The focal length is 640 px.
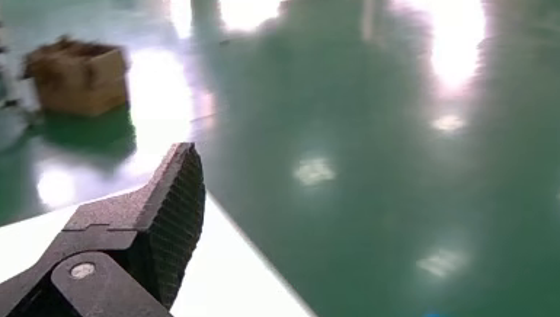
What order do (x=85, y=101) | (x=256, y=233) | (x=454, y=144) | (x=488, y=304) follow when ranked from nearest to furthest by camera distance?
1. (x=488, y=304)
2. (x=256, y=233)
3. (x=454, y=144)
4. (x=85, y=101)

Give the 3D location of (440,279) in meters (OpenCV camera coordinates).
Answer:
(0.517, 0.390, 2.011)

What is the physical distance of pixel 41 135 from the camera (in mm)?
3171

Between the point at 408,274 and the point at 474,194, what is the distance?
580 mm

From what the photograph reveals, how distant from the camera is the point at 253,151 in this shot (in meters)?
2.881

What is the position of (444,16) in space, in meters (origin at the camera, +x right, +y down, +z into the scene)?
(1.244, -1.071, 4.632)

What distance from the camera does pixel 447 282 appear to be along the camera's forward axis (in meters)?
1.999

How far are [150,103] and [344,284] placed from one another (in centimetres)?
178.6

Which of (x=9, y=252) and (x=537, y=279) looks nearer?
(x=9, y=252)

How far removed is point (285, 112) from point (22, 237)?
2.255 metres

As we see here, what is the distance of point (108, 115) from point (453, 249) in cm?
194.8

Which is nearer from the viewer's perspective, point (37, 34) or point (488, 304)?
point (488, 304)

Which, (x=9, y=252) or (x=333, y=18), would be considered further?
(x=333, y=18)

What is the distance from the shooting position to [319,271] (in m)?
2.100

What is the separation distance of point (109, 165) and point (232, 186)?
23.42 inches

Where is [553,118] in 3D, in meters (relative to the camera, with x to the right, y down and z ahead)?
(1.366, -0.198, 3.015)

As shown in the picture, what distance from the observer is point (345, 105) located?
10.701 feet

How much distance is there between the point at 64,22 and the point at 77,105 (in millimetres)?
1896

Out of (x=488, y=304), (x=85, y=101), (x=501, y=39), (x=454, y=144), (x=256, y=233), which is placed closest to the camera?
(x=488, y=304)

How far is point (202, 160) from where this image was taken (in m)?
2.836

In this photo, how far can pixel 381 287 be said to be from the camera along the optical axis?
200.7 centimetres

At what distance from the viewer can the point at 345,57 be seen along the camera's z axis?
12.903 ft

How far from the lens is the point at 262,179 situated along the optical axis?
2.648 metres
